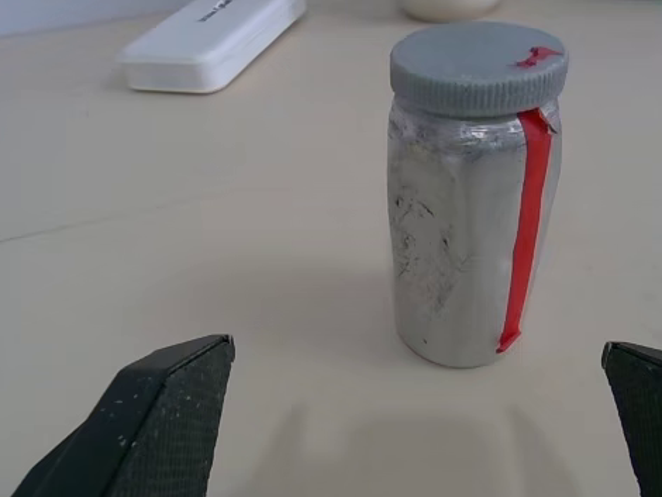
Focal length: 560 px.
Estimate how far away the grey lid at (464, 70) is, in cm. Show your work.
Actual size ~ 4.6 cm
Opposite edges: (390, 70), (566, 70)
Apparent size = 566 - 390 = 176 px
Distance from the camera = focal length * actual size / apparent size = 560 * 4.6 / 176 = 14.6 cm
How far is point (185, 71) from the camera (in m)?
0.41
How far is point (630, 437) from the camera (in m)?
0.10
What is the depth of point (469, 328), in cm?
19.4
